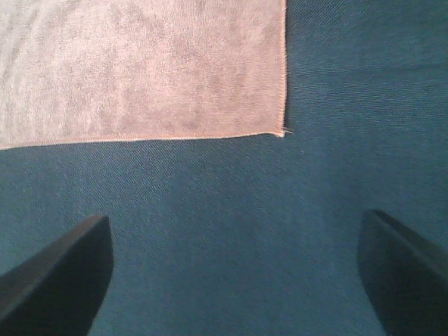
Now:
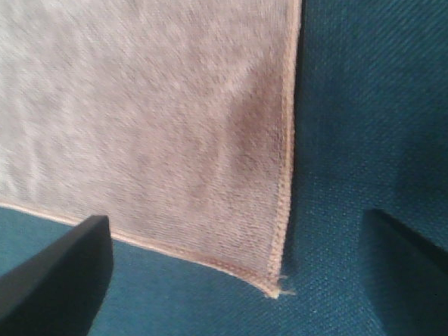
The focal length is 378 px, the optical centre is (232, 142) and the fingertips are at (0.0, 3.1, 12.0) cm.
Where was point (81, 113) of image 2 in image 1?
[160, 68]
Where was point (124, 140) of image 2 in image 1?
[188, 78]
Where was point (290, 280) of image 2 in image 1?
[289, 128]
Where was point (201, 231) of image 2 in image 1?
[235, 120]
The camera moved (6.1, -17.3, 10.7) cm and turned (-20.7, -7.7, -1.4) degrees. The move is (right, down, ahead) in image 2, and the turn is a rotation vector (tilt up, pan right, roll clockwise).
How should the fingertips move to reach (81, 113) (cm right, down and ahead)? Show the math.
In image 1: (160, 68)
Lens distortion: small
With the camera's turn undone = (160, 68) rotated by (20.7, 7.7, 1.4) degrees = (209, -91)
Shift in y = -91 - 113 = -204 px
Pixels from centre = -91 - 142 = -233 px
Depth = (focal length * move down - pixels from centre * move ahead) / shift = (378 * (-17.3) - (-233) * 10.7) / (-204) = (-6539.4 - (-2493.1)) / (-204) = -4046.3 / (-204) = 19.8 cm
Right of the camera = (x - centre x) * depth / focal length = (81 - 232) * 19.8 / 378 = -7.9 cm
Down from the camera = (y - centre y) * depth / focal length = (113 - 142) * 19.8 / 378 = -1.5 cm
From the fingertips = (right, down, depth) - fingertips = (-7.9, -1.5, 19.8) - (0.0, 3.1, 12.0) = (-7.9, -4.6, 7.8) cm
Between the fingers? no
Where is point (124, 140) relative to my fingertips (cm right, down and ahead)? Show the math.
In image 1: (188, 78)
Lens distortion: small
With the camera's turn undone = (188, 78) rotated by (20.7, 7.7, 1.4) degrees = (241, -79)
Shift in y = -79 - 140 = -219 px
Pixels from centre = -79 - 142 = -221 px
Depth = (focal length * move down - pixels from centre * move ahead) / shift = (378 * (-17.3) - (-221) * 10.7) / (-219) = (-6539.4 - (-2364.7)) / (-219) = -4174.7 / (-219) = 19.1 cm
Right of the camera = (x - centre x) * depth / focal length = (124 - 232) * 19.1 / 378 = -5.5 cm
Down from the camera = (y - centre y) * depth / focal length = (140 - 142) * 19.1 / 378 = -0.1 cm
From the fingertips = (right, down, depth) - fingertips = (-5.5, -0.1, 19.1) - (0.0, 3.1, 12.0) = (-5.5, -3.2, 7.1) cm
Between the fingers? no
